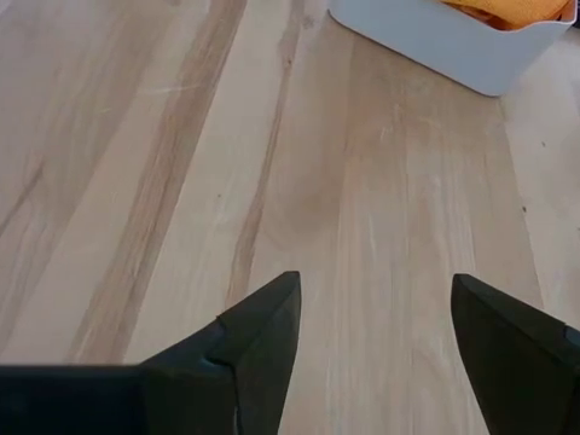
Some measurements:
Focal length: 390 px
Relative to the claw's center line in the wrist camera, how far up or down is the small white plastic bin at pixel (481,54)? [centimetres]

up: 6.9 cm

Moving forward 19 cm along where it's aimed, does the hand stay short of the small white plastic bin?

yes

how far left-right is the small white plastic bin relative to the hand
[centimetres]

right: 10.5 cm

